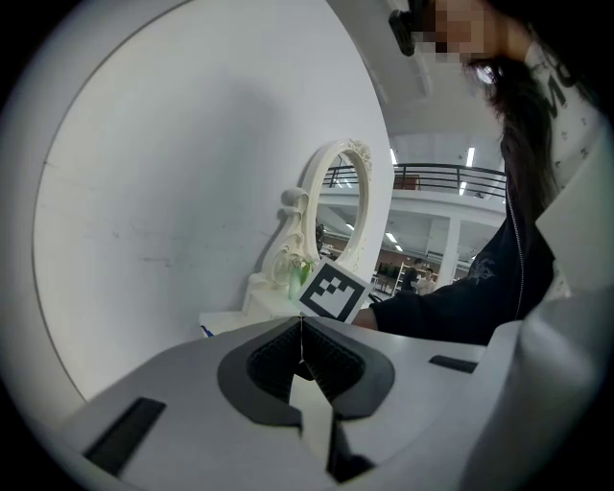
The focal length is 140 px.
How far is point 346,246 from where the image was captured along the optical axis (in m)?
0.809

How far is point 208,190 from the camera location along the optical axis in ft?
0.988

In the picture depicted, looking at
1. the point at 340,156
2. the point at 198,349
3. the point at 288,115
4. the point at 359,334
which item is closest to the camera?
the point at 198,349

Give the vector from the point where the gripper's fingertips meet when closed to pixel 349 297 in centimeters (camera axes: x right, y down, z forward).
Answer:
(3.8, 0.0, 2.9)

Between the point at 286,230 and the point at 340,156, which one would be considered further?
the point at 340,156

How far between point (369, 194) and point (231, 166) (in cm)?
74.5

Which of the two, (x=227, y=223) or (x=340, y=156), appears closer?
(x=227, y=223)

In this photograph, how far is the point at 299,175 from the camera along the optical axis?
475mm

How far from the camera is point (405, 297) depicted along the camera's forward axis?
0.148 metres

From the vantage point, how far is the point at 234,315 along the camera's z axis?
37.9 cm

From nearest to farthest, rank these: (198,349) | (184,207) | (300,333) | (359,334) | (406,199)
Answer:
(198,349) < (359,334) < (300,333) < (184,207) < (406,199)

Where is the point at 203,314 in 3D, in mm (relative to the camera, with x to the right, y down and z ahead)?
(-274, 188, 328)

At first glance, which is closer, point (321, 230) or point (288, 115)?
point (288, 115)

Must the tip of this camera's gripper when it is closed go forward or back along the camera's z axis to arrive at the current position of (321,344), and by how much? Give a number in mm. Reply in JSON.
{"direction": "back", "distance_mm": 30}

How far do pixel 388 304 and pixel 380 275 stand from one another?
6244mm

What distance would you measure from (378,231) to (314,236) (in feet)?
2.824

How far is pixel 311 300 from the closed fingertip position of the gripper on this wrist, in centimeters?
3.5

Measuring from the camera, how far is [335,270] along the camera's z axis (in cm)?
15.4

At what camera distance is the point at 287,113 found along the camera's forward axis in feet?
1.247

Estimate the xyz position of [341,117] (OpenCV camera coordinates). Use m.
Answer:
(0.179, -0.622, 0.555)

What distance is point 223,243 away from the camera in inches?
13.93

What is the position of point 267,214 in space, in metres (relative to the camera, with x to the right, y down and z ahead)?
(-0.112, -0.095, 0.426)

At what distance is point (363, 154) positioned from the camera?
0.626m

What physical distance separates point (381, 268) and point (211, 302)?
20.632 ft

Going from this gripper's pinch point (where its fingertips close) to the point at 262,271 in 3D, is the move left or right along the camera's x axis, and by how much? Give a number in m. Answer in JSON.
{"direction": "left", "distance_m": 0.132}

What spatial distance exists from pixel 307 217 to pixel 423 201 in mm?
3258

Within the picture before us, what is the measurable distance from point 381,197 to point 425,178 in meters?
2.917
